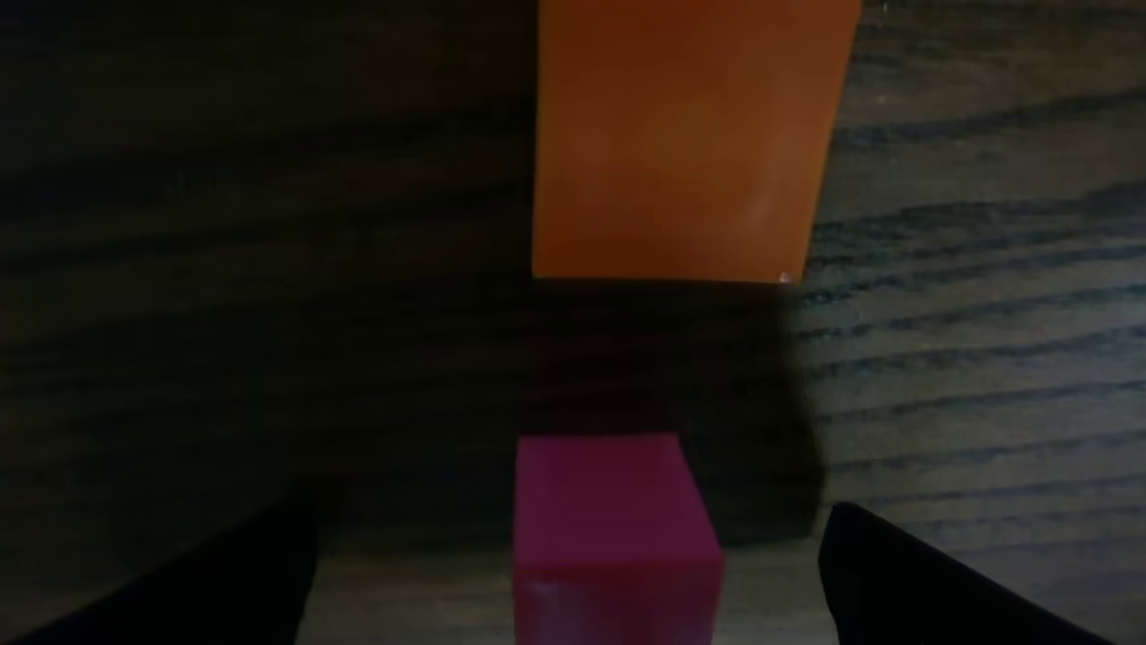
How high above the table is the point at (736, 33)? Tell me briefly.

Measured up from the table, the point at (736, 33) is at 27 mm.

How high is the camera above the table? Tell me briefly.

The camera is 77 mm above the table.

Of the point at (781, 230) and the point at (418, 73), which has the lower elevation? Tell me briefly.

The one that's lower is the point at (418, 73).

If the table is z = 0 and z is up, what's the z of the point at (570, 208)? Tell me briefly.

Measured up from the table, the point at (570, 208) is at 27 mm.

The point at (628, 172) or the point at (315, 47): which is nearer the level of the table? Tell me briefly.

The one that's lower is the point at (315, 47).

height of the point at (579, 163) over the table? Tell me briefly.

The point at (579, 163) is 27 mm above the table.

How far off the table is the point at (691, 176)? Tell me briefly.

Measured up from the table, the point at (691, 176) is at 27 mm.

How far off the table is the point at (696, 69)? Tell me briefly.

Relative to the table, the height of the point at (696, 69) is 27 mm.

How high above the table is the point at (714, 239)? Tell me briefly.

Relative to the table, the height of the point at (714, 239) is 27 mm.

